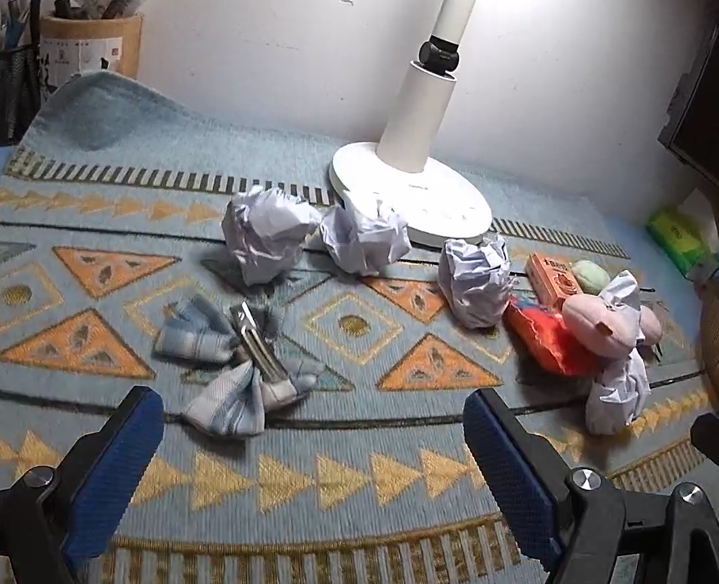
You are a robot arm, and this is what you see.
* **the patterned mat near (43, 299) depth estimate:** 0.177 metres
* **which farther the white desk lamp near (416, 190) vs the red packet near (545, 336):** the white desk lamp
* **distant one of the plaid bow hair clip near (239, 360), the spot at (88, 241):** the spot at (88, 241)
